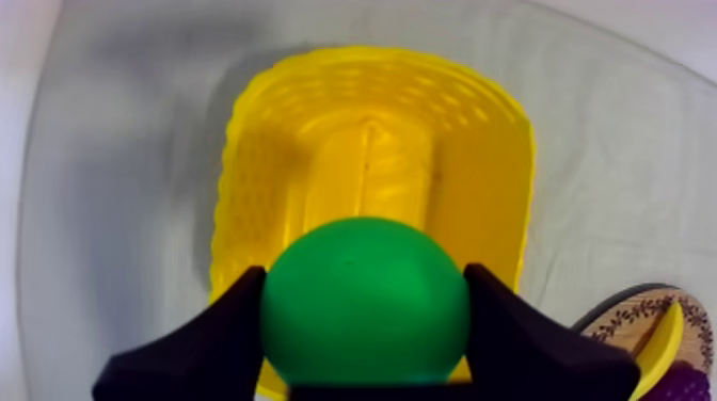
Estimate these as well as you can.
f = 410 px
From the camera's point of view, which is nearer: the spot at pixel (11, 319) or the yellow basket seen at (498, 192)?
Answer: the yellow basket seen at (498, 192)
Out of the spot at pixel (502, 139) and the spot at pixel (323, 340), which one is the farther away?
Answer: the spot at pixel (502, 139)
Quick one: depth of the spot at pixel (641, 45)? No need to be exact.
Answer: approximately 36 cm
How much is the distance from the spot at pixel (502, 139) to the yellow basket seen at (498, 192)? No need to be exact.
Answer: approximately 4 cm
